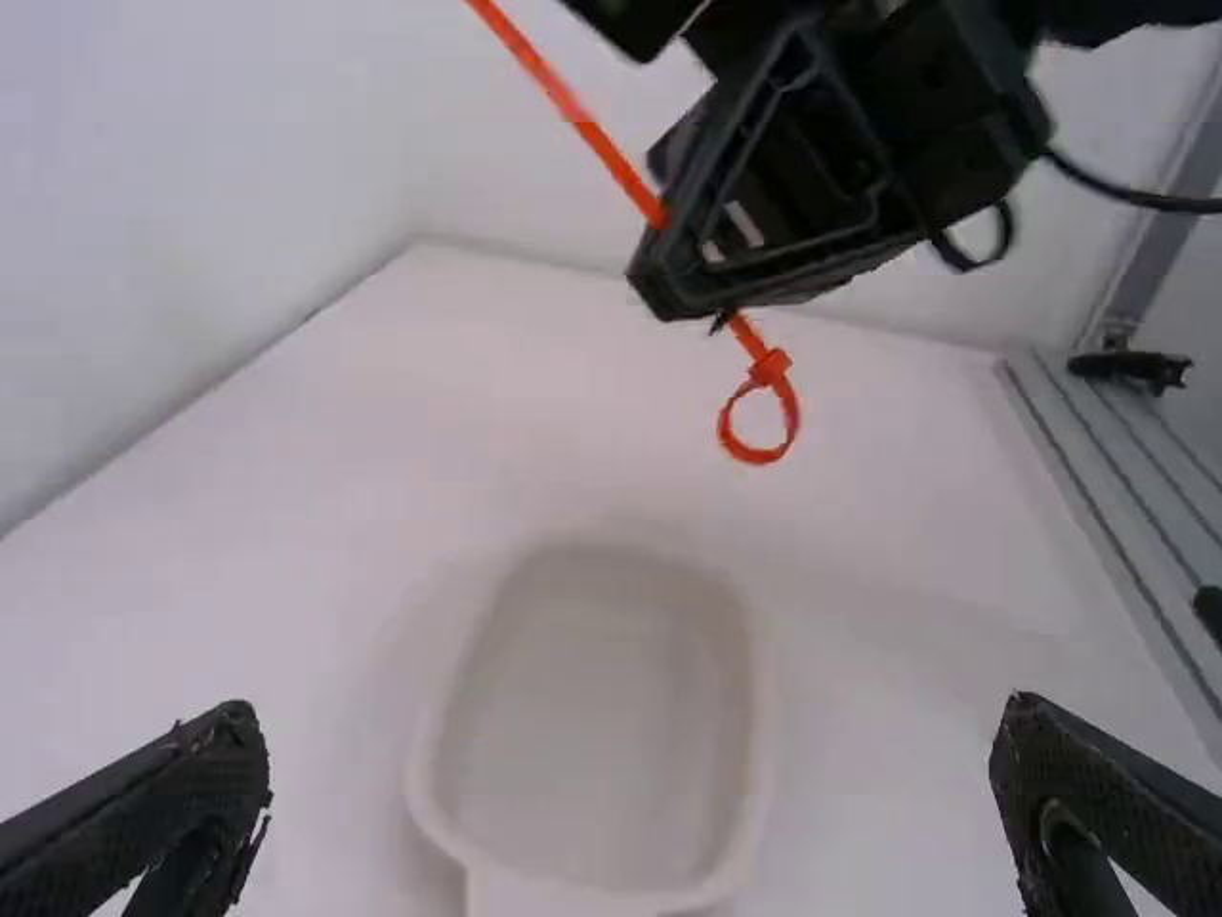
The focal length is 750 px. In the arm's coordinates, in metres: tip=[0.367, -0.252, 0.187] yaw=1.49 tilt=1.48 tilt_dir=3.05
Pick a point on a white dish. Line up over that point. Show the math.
White dish: at (436, 767)
Where the gripper would land: below the image
Offset right in the image ~ -0.059 m
Offset up in the image ~ 0.128 m
Image right, in the arm's axes = (cos(yaw), sin(yaw)) = (cos(1.49), sin(1.49)) = (0.081, 0.997)
Image up, in the arm's axes = (-sin(yaw), cos(yaw)) = (-0.997, 0.081)
Move = offset right * image right + offset up * image up = -0.059 * (0.081, 0.997) + 0.128 * (-0.997, 0.081) = (-0.132, -0.048) m
Goal = tip + move = (0.367, -0.252) + (-0.132, -0.048) = (0.235, -0.300) m
Distance to move = sqrt((-0.132)**2 + (-0.048)**2) = 0.140 m
Lined up before moving (within 0.02 m)? 0.140 >= 0.02, so no
